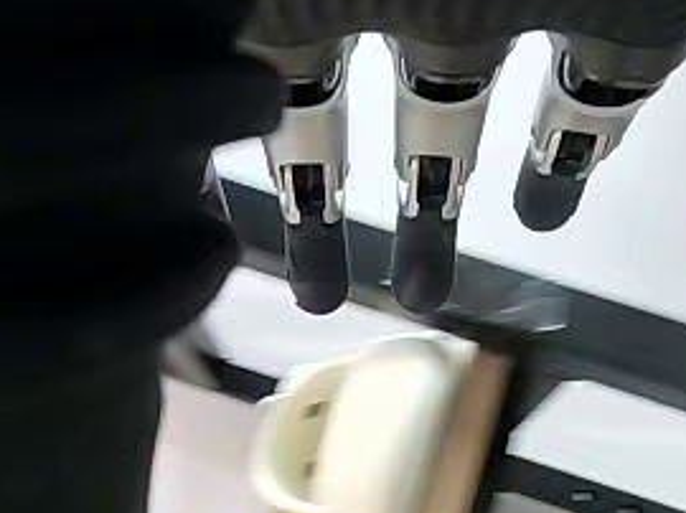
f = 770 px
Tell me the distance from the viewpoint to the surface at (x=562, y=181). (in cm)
15.1 centimetres.
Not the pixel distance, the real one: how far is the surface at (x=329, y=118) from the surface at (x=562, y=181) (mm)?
I get 51 millimetres.
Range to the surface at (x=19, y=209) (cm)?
It's about 5.0 centimetres away.
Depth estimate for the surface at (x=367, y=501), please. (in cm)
26.8 centimetres.
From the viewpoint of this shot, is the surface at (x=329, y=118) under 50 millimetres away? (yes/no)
No.
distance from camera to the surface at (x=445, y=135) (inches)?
That's 5.3 inches.
